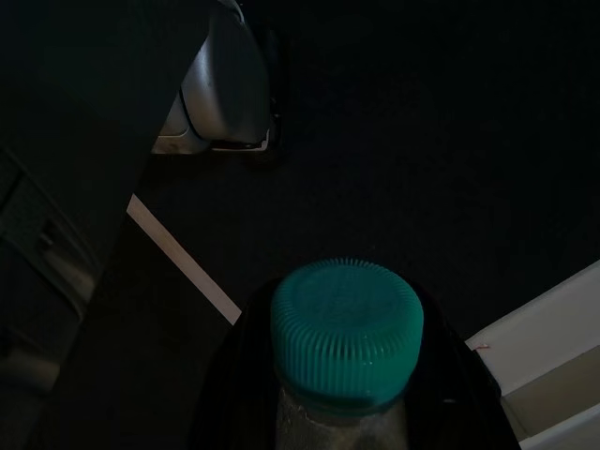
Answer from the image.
In the comparison between the teal cap near column 347, row 329 and the spot at pixel column 421, row 197, the closer to the camera is the teal cap near column 347, row 329.
The vector from the teal cap near column 347, row 329 to the spot at pixel column 362, row 125 has a length of 52 cm.
As the crow flies, the spot at pixel column 232, row 212 to the spot at pixel column 526, row 69 is 47 cm.
From the viewpoint of this photo, the spot at pixel column 362, row 125 is 55 cm away.
Of the spot at pixel column 174, row 281 and the spot at pixel column 526, row 69, the lower depth value goes to the spot at pixel column 526, row 69.
The distance of the spot at pixel column 233, row 291 from the spot at pixel column 174, row 281 is about 10 cm.
The segment joining the spot at pixel column 550, row 128 and the spot at pixel column 421, row 197 has a length of 21 cm.
The photo places the spot at pixel column 233, row 291 at a depth of 63 cm.
